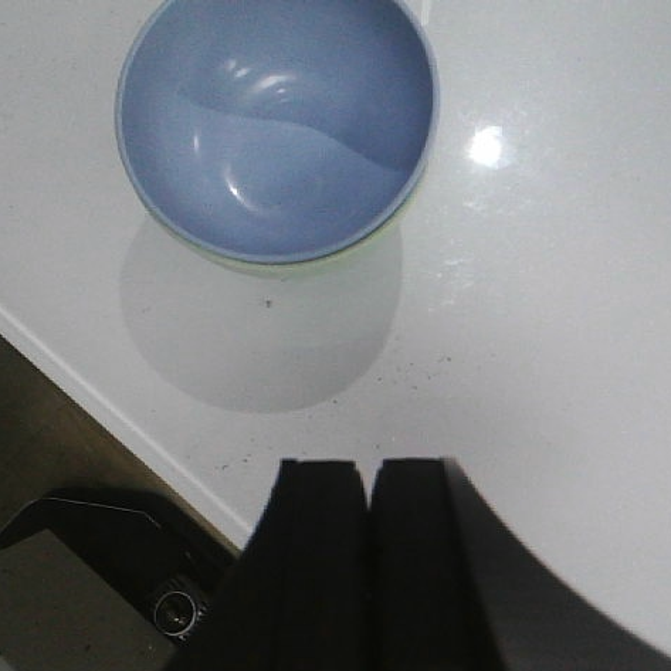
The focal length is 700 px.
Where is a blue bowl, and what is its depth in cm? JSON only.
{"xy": [277, 119], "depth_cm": 35.2}
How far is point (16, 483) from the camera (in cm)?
96.1
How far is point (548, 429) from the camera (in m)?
0.320
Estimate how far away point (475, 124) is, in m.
0.370
